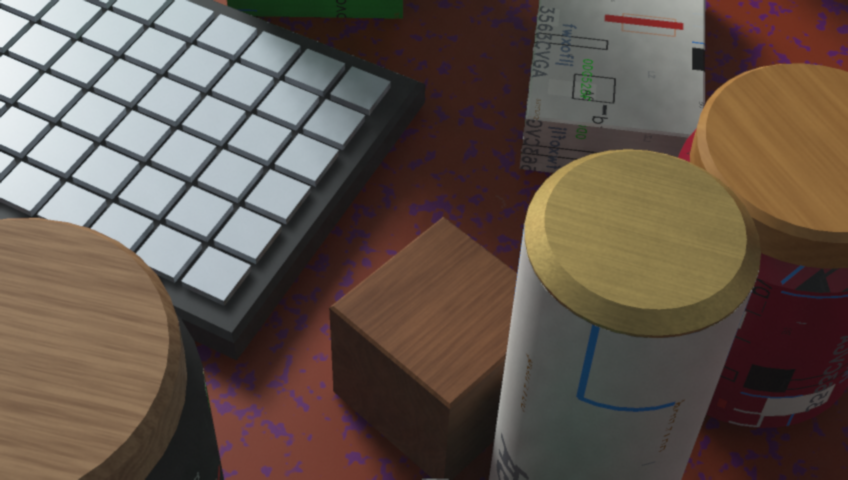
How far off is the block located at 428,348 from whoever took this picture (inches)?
15.0 inches
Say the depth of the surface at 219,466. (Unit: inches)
11.8 inches
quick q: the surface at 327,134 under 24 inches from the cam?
Yes
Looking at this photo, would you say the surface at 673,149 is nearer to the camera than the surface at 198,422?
No
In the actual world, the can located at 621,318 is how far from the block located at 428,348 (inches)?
4.1 inches
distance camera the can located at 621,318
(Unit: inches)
11.3 inches
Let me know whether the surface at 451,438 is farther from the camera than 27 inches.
No
